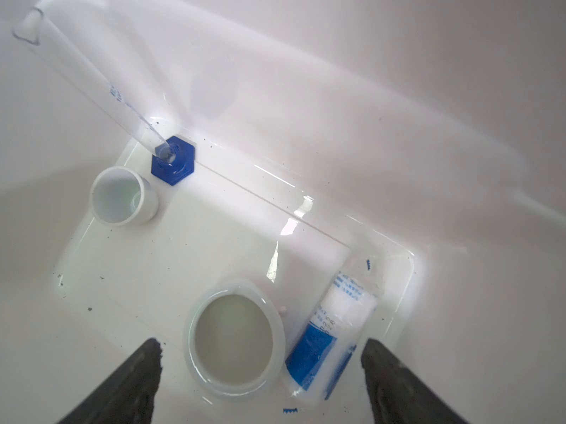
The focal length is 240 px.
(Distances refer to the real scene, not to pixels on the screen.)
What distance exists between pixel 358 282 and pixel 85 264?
232 mm

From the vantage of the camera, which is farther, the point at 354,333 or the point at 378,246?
the point at 378,246

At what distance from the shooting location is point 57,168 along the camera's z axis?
0.16 meters

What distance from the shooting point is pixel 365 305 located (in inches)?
6.45

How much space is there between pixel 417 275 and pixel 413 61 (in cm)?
15.9

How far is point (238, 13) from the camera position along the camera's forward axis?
89 mm

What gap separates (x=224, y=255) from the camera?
199mm

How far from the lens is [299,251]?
0.20m

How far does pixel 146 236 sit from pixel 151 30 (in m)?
0.15

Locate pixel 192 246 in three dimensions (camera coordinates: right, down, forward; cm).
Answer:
(-7.9, 2.8, 20.0)

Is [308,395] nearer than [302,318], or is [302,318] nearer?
[308,395]

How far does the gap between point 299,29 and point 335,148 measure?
61 millimetres

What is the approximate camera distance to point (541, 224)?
10.5 cm

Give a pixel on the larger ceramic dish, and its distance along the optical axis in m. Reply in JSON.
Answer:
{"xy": [234, 341], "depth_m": 0.166}

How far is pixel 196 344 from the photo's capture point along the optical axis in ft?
0.52

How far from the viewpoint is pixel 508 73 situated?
0.07 metres

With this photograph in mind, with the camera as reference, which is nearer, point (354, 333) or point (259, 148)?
point (354, 333)

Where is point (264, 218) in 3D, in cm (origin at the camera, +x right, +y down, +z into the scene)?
(-1.7, 0.5, 20.3)
